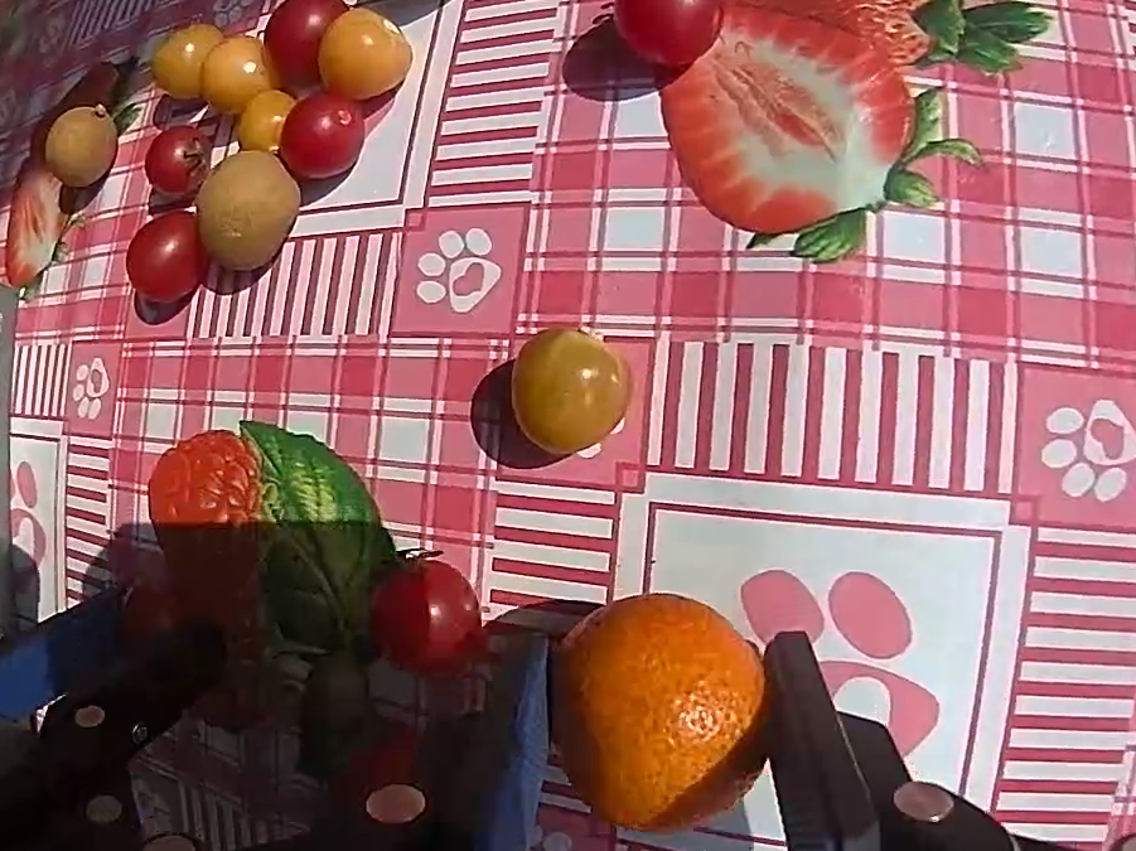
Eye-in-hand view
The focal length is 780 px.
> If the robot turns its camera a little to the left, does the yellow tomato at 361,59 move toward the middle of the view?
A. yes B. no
A.
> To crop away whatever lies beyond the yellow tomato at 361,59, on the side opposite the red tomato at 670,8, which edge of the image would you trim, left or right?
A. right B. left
B.
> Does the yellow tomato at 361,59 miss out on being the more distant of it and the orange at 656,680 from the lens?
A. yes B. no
B.
